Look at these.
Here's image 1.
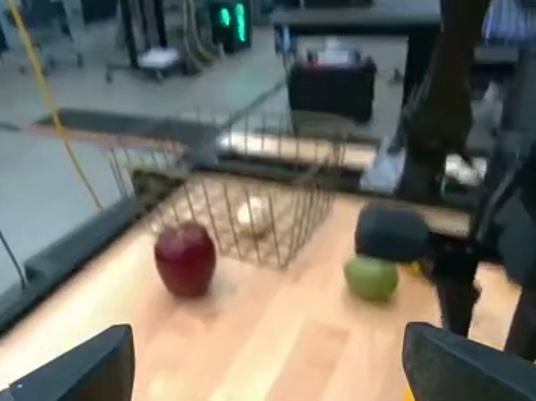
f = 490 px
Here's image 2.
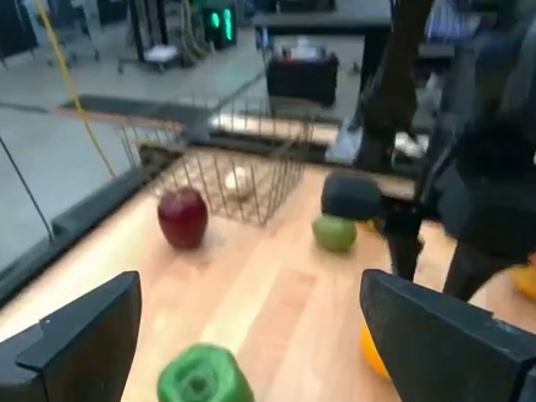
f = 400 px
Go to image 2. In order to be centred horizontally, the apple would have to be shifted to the right.
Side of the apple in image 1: left.
